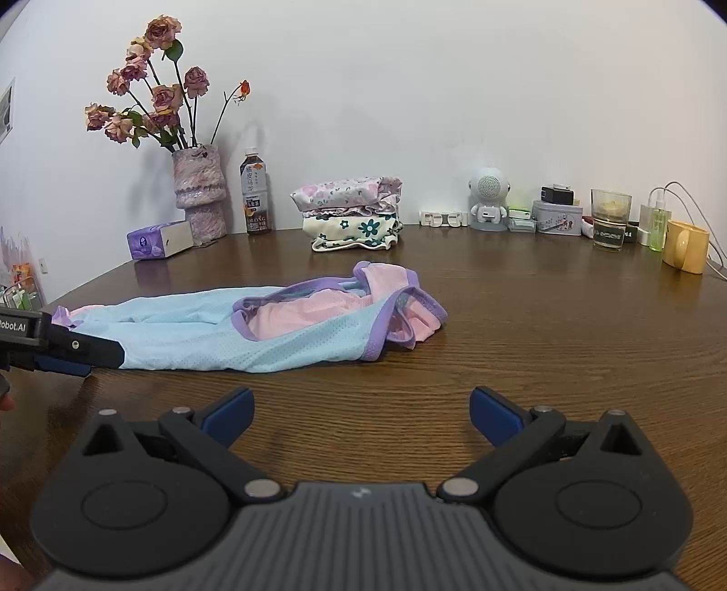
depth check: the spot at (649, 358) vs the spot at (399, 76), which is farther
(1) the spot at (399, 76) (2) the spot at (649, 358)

(1)

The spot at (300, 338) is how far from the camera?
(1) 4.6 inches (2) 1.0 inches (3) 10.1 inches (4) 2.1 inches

(3)

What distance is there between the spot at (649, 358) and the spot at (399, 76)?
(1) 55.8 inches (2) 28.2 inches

(2)

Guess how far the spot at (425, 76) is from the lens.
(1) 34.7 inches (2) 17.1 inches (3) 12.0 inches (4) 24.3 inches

(4)

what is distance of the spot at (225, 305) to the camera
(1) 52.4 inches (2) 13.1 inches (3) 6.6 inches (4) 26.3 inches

(2)

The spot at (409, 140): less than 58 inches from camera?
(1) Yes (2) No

(1)

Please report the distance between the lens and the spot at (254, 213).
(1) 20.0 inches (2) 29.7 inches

(2)

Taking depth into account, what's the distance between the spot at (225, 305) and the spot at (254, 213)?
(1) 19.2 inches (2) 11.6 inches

(1)

